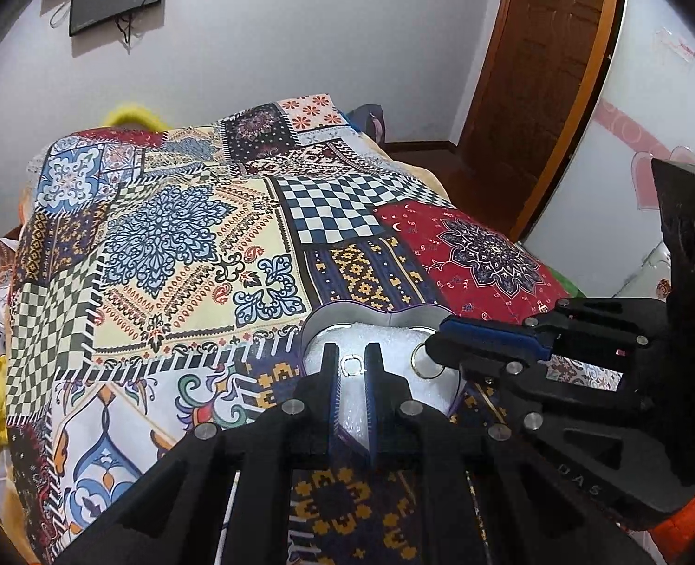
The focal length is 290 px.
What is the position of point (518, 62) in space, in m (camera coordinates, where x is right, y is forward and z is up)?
(1.048, 1.119, 1.360)

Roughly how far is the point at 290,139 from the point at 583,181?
101.6 centimetres

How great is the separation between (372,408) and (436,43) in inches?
74.42

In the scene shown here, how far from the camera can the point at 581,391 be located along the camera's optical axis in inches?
2.82

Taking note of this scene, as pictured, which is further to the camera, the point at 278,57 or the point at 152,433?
the point at 278,57

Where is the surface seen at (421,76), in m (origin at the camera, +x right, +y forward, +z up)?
(0.438, 1.353, 1.244)

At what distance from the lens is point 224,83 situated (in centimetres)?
92.3

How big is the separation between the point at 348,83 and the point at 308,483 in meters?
1.574

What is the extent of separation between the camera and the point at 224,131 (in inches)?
21.54

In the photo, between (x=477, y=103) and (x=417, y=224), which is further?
(x=477, y=103)

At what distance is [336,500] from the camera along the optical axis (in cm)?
12.1

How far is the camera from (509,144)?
1464 millimetres

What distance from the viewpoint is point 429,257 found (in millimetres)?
238

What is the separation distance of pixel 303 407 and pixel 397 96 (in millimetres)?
1777

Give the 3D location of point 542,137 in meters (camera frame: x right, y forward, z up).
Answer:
(1.143, 1.233, 0.856)

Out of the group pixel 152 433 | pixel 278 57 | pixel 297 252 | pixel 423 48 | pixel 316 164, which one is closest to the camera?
pixel 152 433

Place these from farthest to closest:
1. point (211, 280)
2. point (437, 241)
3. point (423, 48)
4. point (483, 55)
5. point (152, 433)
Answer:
point (483, 55)
point (423, 48)
point (437, 241)
point (211, 280)
point (152, 433)

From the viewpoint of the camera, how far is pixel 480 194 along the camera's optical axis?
1650mm

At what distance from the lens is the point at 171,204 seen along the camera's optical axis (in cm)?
22.7

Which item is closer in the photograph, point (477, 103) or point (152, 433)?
point (152, 433)

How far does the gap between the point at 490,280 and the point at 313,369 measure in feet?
0.554

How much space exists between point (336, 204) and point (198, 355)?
18.9cm

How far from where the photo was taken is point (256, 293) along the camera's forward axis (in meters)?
0.197
